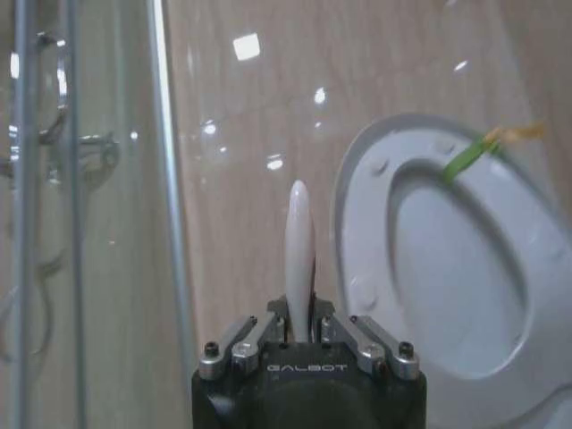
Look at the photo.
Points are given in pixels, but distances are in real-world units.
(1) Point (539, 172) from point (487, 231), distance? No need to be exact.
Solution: 42 cm
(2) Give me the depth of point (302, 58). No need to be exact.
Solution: 96 cm
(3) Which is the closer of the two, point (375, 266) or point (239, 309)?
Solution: Point (375, 266)
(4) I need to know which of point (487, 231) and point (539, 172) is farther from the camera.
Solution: Point (539, 172)
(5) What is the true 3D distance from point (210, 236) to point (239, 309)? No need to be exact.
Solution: 19 cm
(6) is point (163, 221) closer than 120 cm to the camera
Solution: Yes
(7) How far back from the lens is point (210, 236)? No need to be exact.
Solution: 86 cm
